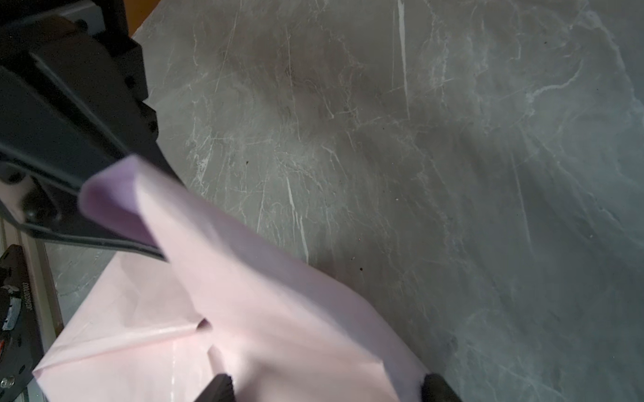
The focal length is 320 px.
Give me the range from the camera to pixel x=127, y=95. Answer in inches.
4.2

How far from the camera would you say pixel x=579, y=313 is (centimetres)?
16.8

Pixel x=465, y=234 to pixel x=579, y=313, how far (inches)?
2.8

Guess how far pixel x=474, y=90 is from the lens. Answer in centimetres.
23.9

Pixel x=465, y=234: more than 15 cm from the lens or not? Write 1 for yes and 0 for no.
1

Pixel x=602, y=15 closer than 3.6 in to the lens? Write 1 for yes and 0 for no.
0

